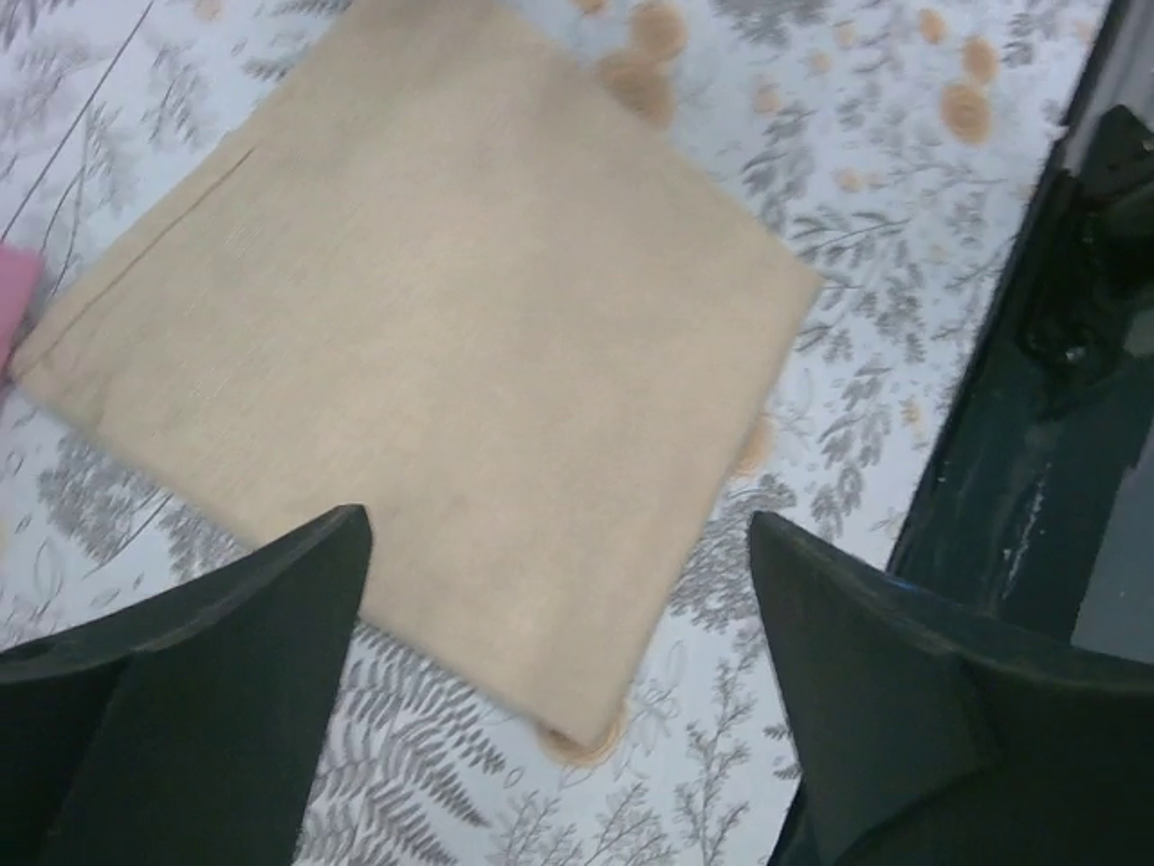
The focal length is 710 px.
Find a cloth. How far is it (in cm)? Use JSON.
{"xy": [442, 298], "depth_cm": 30.0}
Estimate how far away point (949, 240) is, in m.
0.400
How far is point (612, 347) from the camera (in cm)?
32.3
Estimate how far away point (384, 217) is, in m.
0.296
